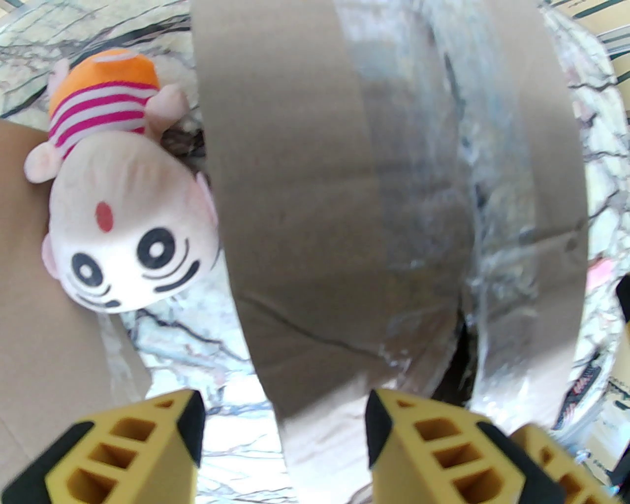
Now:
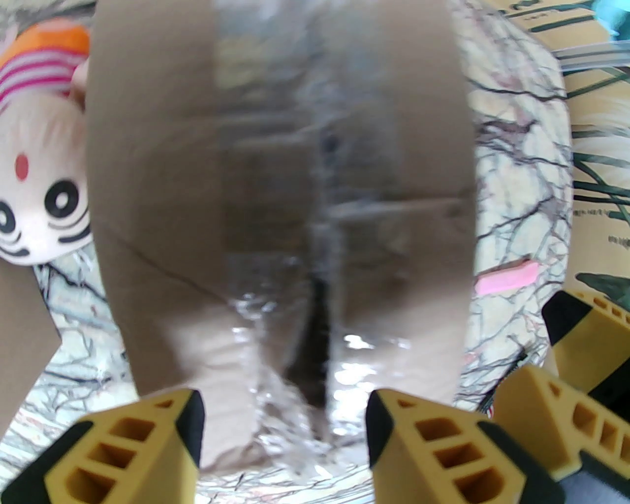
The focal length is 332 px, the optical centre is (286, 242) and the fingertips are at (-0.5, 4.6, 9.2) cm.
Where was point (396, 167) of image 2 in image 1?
[529, 212]
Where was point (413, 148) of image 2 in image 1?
[540, 190]
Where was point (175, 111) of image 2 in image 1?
[328, 171]
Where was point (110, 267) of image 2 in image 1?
[263, 343]
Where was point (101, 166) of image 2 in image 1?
[244, 237]
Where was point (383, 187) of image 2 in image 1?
[521, 234]
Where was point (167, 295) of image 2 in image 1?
[321, 361]
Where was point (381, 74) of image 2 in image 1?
[512, 116]
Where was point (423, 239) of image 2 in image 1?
[548, 276]
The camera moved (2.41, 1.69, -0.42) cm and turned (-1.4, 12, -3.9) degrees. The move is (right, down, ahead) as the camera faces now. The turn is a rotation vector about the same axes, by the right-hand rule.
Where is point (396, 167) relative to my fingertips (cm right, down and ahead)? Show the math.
Same point in image 1: (529, 212)
Lens distortion: small
Without the rotation = (529, 212) rotated by (1.4, -12, 3.9) degrees = (437, 220)
Shift in y = 220 - 167 = 53 px
Pixels from centre = 220 - 242 = -22 px
Depth = (focal length · move down - pixels from centre · move ahead) / shift = (332 · 1.69 - (-22) · (-0.42)) / 53 = (561.08 - 9.24) / 53 = 551.84 / 53 = 10.4 cm
Right of the camera ≈ 3.7 cm
Down from the camera ≈ -2.5 cm
From the fingertips = (right, down, depth) - fingertips = (3.7, -2.5, 10.4) - (-0.5, 4.6, 9.2) = (4.2, -7.1, 1.2) cm
Is that point where the fingertips would close? no
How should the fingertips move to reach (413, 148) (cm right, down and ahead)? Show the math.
Same point in image 1: (540, 190)
Lens distortion: small
Without the rotation = (540, 190) rotated by (1.4, -12, 3.9) degrees = (447, 202)
Shift in y = 202 - 148 = 54 px
Pixels from centre = 202 - 242 = -40 px
Depth = (focal length · move down - pixels from centre · move ahead) / shift = (332 · 1.69 - (-40) · (-0.42)) / 54 = (561.08 - 16.8) / 54 = 544.28 / 54 = 10.1 cm
Right of the camera ≈ 4.3 cm
Down from the camera ≈ -3.1 cm
From the fingertips = (right, down, depth) - fingertips = (4.3, -3.1, 10.1) - (-0.5, 4.6, 9.2) = (4.8, -7.7, 0.9) cm
Is that point where the fingertips would close? no
